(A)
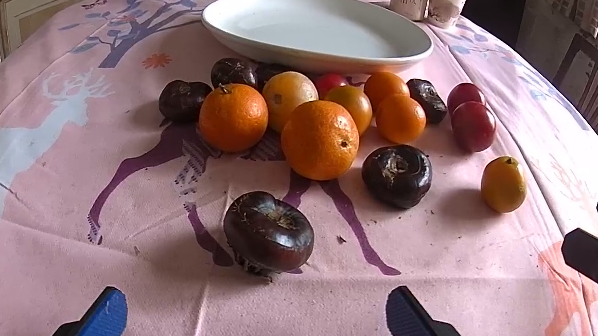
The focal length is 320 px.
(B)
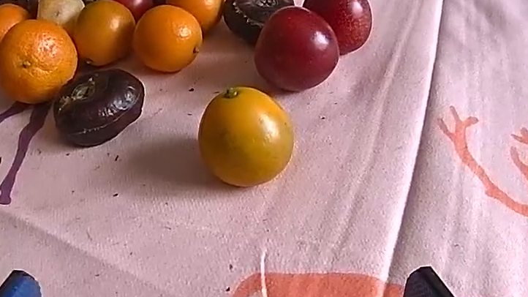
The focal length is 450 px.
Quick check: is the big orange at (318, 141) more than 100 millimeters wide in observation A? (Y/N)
N.

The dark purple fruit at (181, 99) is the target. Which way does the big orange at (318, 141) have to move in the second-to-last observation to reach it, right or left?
left

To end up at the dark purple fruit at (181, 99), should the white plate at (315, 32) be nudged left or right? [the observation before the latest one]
left

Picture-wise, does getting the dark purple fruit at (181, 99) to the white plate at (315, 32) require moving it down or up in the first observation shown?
up

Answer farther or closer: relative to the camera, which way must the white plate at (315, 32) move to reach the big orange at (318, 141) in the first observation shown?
closer

